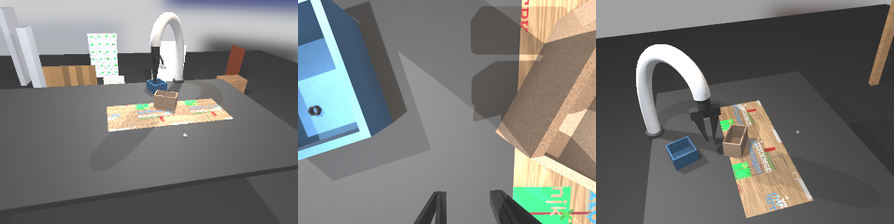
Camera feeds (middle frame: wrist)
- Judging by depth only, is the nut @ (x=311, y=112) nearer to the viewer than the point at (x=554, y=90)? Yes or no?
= No.
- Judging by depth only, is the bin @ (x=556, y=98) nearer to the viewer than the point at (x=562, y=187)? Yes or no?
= Yes.
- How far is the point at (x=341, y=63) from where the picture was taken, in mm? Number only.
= 131
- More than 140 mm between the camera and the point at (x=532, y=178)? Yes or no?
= Yes.
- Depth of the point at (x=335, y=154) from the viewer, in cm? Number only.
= 20
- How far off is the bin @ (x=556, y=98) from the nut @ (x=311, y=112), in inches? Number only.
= 9
